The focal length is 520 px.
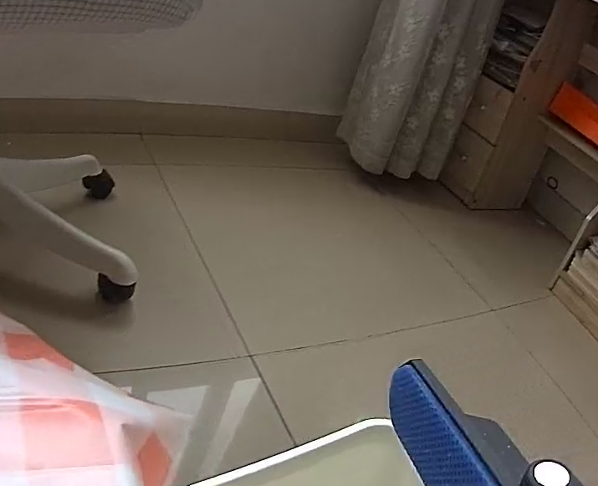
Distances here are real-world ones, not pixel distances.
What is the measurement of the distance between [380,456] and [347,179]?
105.5cm

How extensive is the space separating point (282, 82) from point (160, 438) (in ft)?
3.87

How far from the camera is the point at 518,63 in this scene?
4.232ft

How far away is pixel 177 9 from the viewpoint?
0.48 meters

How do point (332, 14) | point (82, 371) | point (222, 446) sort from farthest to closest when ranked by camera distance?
point (332, 14) > point (222, 446) > point (82, 371)

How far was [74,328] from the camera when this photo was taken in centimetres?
69.1

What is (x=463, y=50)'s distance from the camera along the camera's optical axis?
1260mm

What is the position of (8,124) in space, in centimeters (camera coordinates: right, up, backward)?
(-69.2, 29.1, -108.3)

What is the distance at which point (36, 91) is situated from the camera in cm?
108.2

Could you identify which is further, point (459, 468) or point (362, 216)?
point (362, 216)

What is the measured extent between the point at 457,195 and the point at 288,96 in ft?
1.93

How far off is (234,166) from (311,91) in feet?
1.21

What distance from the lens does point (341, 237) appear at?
1.13 m

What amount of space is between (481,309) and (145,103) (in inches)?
37.01

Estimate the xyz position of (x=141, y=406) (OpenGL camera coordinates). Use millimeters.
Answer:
(-120, -131, -382)

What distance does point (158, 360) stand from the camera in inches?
27.61

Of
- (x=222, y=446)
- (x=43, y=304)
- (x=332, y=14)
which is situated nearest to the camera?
(x=222, y=446)

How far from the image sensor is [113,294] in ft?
2.45

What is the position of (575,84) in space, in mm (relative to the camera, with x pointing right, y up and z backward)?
(898, 474, -1411)

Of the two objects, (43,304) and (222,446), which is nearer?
(222,446)

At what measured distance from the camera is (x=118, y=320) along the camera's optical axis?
735mm

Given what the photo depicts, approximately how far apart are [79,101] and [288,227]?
1.950 ft

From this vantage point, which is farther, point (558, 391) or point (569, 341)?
point (569, 341)
